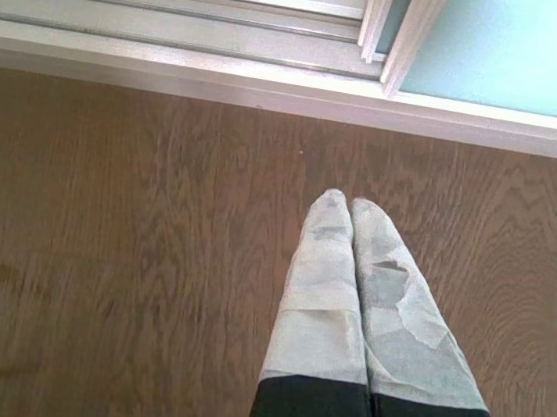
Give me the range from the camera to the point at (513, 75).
48.6 cm

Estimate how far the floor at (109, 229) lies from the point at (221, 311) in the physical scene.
17.0 cm

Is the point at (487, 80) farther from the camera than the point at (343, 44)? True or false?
False

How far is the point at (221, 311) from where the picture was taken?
60.6 cm

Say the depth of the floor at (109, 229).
62.3 cm

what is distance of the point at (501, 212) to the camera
63.0 cm

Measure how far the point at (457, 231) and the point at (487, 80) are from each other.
20.2 cm

